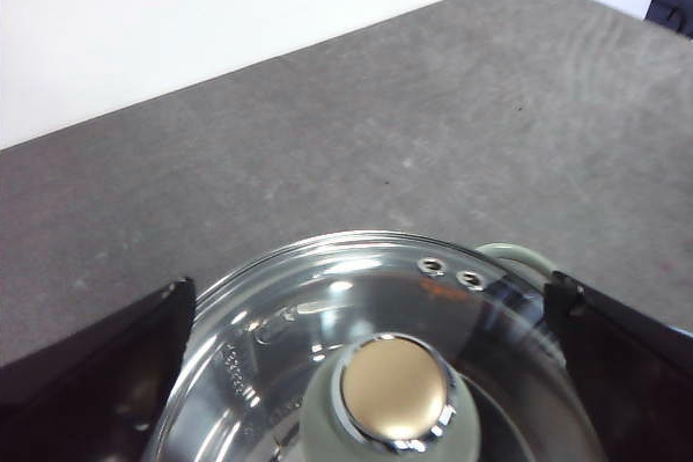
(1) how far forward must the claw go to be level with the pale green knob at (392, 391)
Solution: 4.4 cm
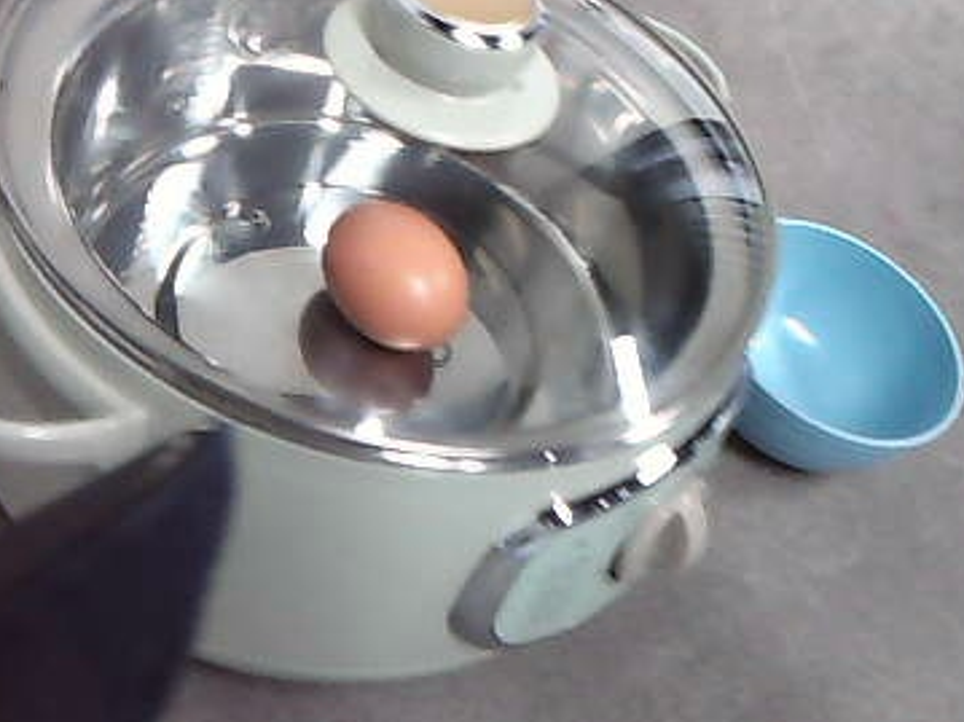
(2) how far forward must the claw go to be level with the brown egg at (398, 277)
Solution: 26.0 cm
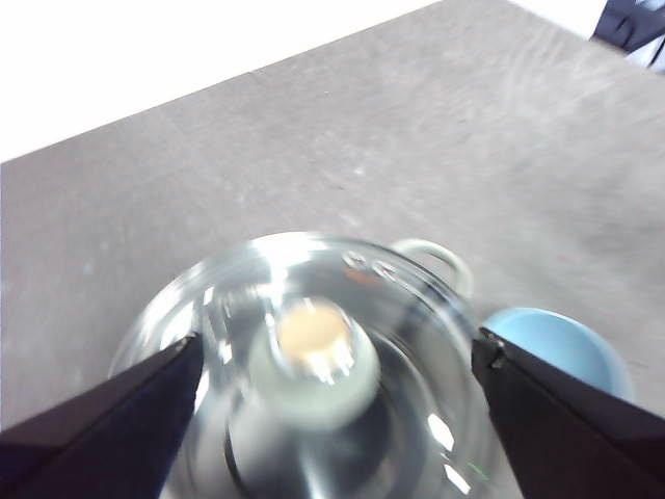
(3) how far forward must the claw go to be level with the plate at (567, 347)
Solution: 24.9 cm
